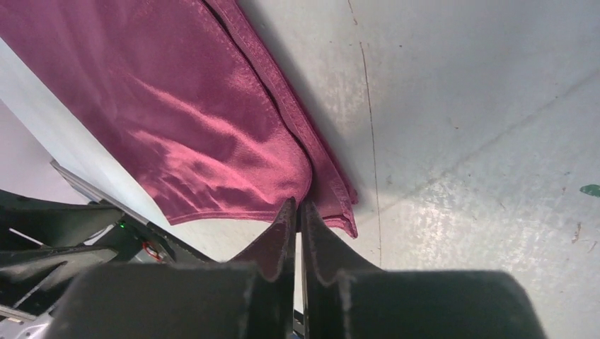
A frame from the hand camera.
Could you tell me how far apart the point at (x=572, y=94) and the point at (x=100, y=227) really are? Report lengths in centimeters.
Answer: 36.7
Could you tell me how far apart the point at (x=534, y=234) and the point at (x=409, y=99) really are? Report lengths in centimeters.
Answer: 6.4
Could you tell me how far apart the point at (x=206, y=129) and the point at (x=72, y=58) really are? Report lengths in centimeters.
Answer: 13.5
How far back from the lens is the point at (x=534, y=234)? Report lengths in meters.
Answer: 0.103
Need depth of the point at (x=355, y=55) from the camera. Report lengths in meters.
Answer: 0.099
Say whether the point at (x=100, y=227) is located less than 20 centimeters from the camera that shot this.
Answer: Nope.
